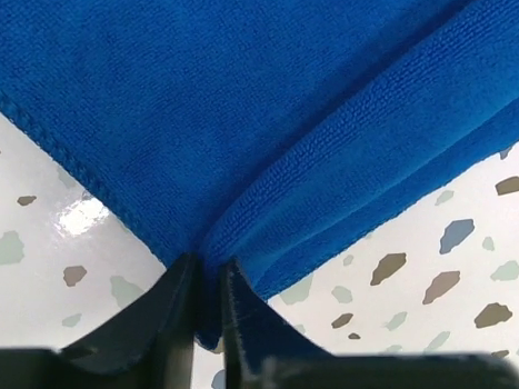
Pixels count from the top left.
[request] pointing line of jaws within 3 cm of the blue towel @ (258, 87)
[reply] no
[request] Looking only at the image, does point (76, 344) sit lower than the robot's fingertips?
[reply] Yes.
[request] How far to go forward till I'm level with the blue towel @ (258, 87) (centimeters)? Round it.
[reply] The blue towel @ (258, 87) is 3 cm ahead.
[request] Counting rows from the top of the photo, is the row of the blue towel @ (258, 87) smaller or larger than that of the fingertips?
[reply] The row number is smaller for the blue towel @ (258, 87).
